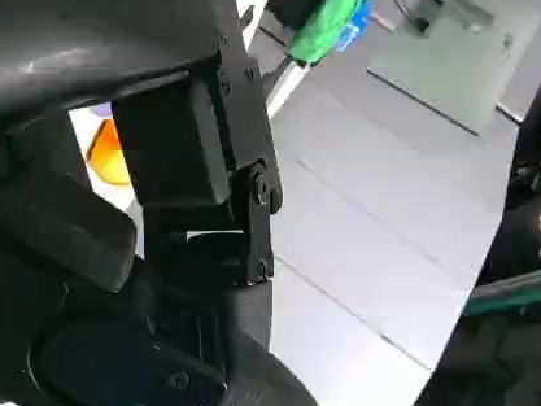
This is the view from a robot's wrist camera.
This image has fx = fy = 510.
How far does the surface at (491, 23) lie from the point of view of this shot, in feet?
Around 4.4 feet.
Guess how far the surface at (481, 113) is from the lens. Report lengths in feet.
Around 4.2 feet.
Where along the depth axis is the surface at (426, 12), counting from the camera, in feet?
Around 4.3 feet.
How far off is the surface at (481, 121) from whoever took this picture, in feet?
Around 4.2 feet.
